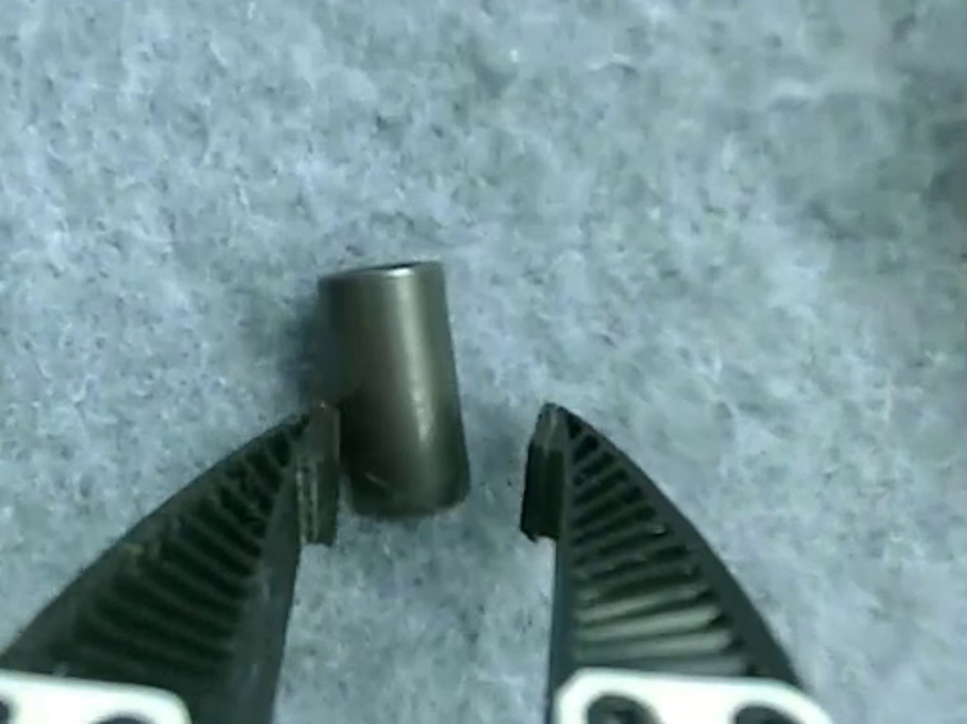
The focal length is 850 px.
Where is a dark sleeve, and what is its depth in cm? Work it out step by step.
Pixel: (394, 374)
Endpoints: (376, 266), (408, 516)
Size in pixels = √((408 − 376)² + (516 − 266)²) = 252 px
True size ≈ 3.4 cm
Distance = focal length × true size ÷ size in pixels = 850 × 3.4 ÷ 252 = 11.5 cm
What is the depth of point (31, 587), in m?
0.14
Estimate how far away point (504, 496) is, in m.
0.13
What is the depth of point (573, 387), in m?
0.13
